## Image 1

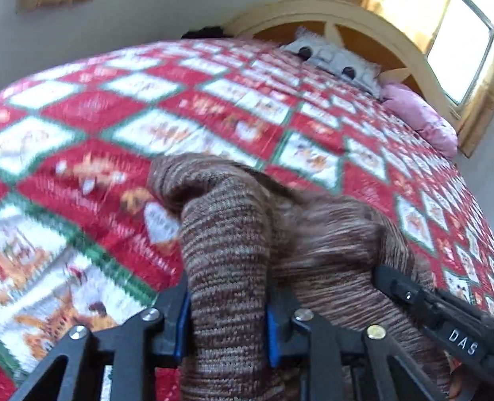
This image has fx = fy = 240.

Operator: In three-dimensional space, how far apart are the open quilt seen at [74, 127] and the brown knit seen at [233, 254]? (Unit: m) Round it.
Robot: 0.20 m.
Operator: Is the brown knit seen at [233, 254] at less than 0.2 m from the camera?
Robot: Yes.
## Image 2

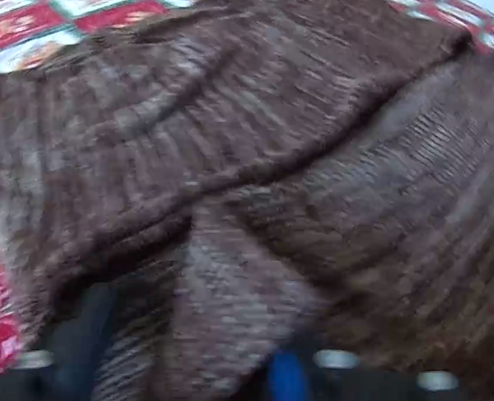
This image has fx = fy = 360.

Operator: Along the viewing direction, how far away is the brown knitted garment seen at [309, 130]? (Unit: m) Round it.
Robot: 0.18 m.
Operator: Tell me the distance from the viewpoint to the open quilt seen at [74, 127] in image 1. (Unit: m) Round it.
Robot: 0.18 m.
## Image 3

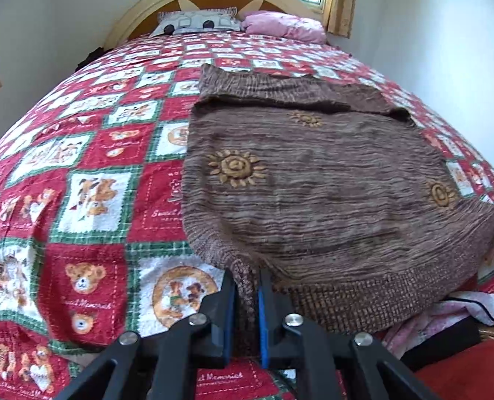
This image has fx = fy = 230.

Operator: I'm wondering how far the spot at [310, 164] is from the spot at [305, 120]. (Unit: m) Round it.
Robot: 0.10 m.
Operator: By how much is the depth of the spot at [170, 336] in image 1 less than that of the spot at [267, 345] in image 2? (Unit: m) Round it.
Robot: 0.03 m.
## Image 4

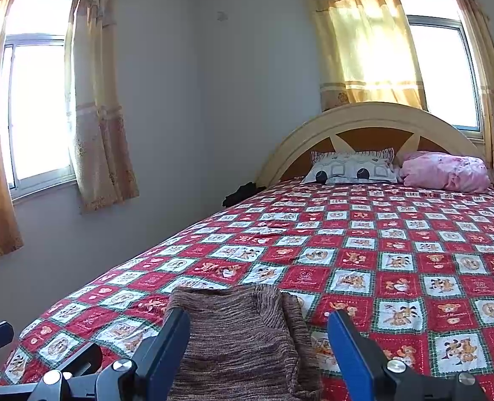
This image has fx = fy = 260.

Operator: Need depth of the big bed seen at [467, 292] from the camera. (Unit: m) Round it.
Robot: 0.32 m.
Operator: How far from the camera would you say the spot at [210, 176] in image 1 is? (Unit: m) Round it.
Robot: 0.11 m.
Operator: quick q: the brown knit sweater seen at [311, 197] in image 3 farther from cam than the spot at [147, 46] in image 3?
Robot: No.
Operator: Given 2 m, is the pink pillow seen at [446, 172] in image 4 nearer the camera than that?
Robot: Yes.
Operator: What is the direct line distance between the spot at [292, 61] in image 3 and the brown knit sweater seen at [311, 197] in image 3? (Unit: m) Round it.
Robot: 0.64 m.
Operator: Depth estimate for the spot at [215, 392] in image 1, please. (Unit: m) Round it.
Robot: 0.06 m.
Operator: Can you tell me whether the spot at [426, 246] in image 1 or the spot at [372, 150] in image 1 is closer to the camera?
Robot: The spot at [426, 246] in image 1.
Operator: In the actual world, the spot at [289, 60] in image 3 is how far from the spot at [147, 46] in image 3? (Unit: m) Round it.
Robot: 0.73 m.
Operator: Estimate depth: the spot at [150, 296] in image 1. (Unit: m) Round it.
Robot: 0.11 m.
